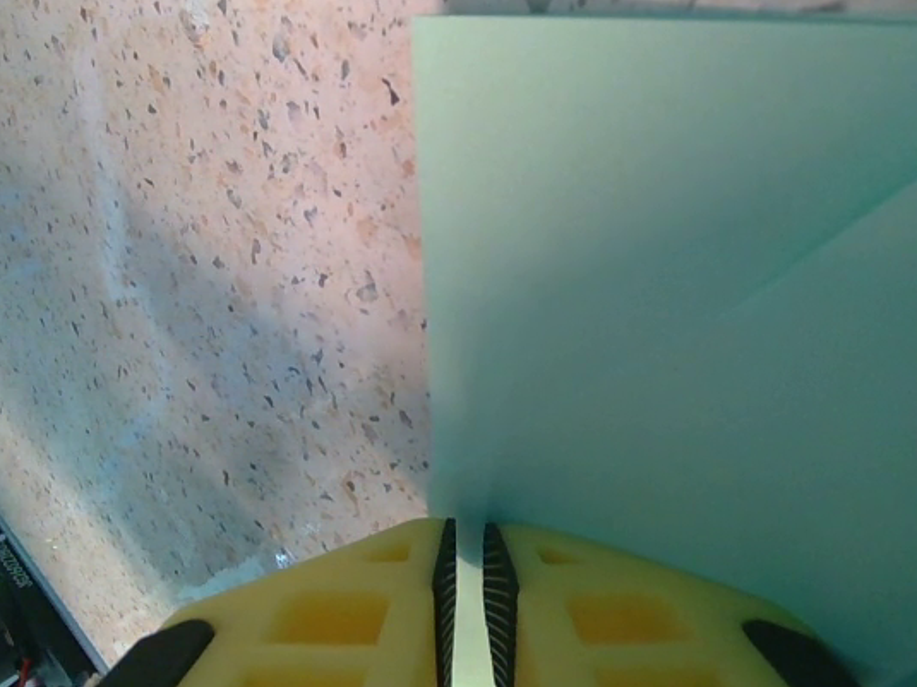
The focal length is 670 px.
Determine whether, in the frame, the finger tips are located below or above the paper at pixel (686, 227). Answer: Below
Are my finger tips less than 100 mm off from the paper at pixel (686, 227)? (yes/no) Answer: Yes
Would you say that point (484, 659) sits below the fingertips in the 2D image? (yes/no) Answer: Yes
